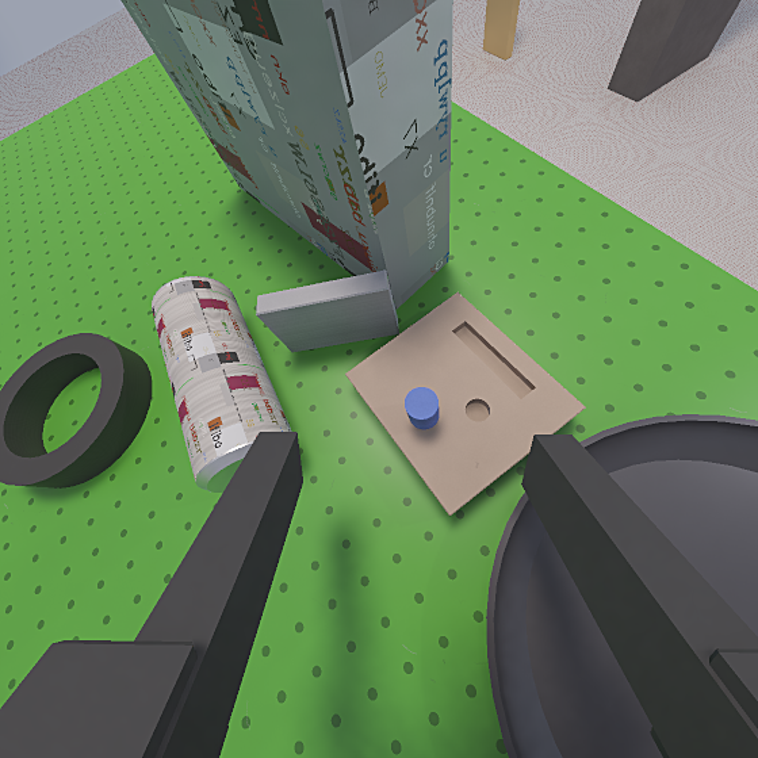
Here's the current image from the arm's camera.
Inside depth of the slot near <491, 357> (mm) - 6 millimetres
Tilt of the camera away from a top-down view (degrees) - 25 degrees
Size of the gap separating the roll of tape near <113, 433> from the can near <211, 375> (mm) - 37 millimetres
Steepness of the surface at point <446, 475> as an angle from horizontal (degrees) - 0 degrees
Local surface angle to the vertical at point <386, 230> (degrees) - 0 degrees
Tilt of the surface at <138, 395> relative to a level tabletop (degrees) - 90 degrees
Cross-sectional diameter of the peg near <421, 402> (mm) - 17 millimetres
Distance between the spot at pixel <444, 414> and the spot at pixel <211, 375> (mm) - 127 millimetres
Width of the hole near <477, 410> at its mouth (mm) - 13 millimetres
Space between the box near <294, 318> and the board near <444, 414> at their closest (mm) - 10 millimetres
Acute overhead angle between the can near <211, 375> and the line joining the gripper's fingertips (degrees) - 61 degrees
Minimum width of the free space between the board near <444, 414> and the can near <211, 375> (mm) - 42 millimetres
